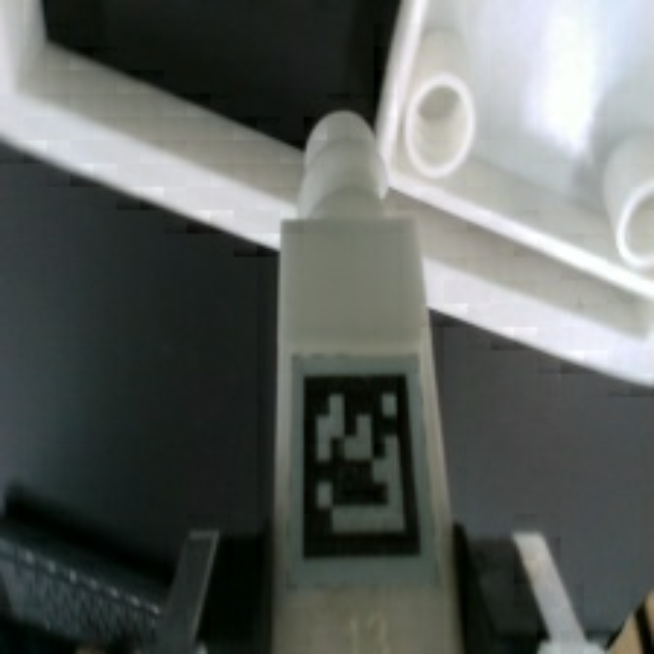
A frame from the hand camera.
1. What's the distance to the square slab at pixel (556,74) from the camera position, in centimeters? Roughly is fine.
23 centimeters
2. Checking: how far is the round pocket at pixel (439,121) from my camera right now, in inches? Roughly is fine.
9 inches
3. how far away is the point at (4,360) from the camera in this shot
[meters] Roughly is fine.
0.38 meters
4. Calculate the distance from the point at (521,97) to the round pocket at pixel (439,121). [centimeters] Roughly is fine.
4 centimeters
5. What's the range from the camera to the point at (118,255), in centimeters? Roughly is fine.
32 centimeters
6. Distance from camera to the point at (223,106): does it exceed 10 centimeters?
yes
